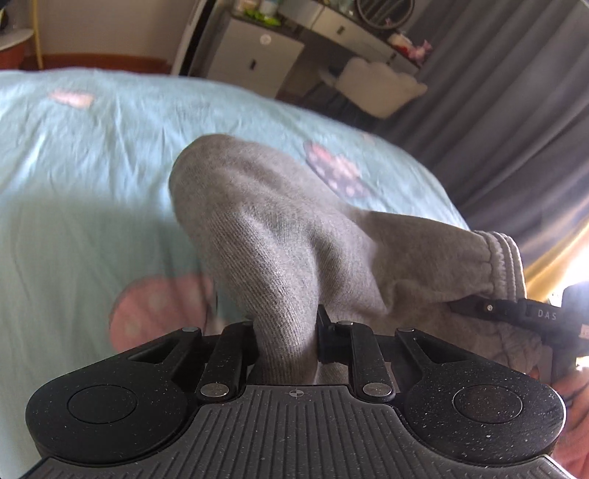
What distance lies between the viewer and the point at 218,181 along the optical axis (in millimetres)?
129

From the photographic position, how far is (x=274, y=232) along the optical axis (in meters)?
0.124

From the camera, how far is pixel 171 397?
55 millimetres

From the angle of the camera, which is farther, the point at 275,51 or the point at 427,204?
the point at 275,51

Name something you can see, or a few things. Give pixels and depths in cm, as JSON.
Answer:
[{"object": "pants", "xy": [265, 221], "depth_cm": 12.4}]

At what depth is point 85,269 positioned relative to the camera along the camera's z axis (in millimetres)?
171

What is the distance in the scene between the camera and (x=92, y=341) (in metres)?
0.147

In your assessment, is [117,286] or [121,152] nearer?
[117,286]

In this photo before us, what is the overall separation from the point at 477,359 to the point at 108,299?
0.223 m

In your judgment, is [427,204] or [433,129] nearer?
[427,204]

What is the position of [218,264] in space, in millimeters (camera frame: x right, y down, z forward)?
(-32, 9, 112)

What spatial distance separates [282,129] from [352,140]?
0.612 ft

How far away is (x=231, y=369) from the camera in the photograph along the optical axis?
0.228ft

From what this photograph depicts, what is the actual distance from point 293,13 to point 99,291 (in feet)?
4.755

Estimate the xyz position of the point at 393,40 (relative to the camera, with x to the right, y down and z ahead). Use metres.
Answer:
(0.625, -1.312, 1.350)

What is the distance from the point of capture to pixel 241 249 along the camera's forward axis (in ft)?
0.364

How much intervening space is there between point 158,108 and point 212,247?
319 millimetres

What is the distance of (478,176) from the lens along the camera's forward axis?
42.75 inches
